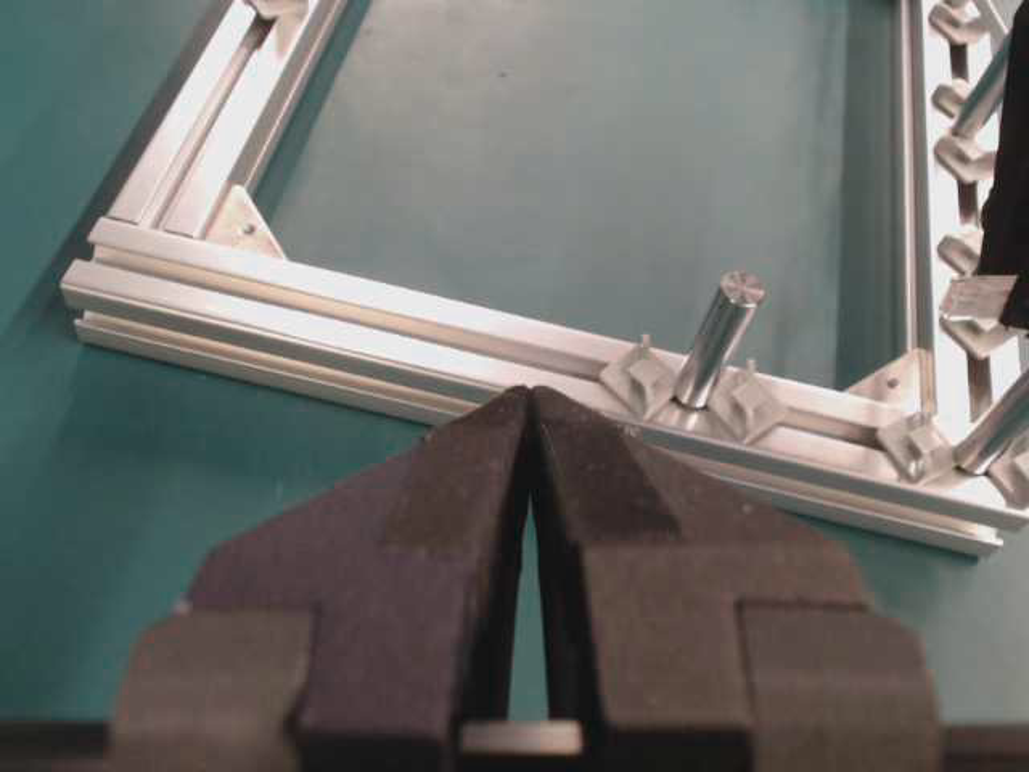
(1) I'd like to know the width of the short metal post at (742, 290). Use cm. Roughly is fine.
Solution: 1 cm.
